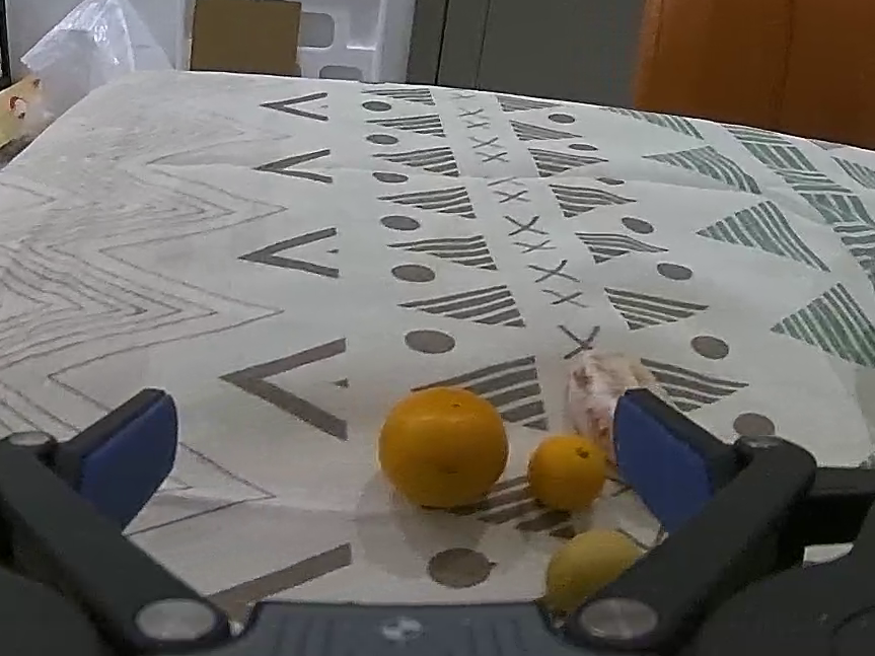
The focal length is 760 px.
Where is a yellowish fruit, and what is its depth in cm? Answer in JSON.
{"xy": [566, 464], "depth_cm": 22.3}
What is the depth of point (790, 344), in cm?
31.1
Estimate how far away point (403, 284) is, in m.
0.320
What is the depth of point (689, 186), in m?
0.439
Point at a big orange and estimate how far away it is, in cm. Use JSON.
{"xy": [442, 441], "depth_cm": 21.5}
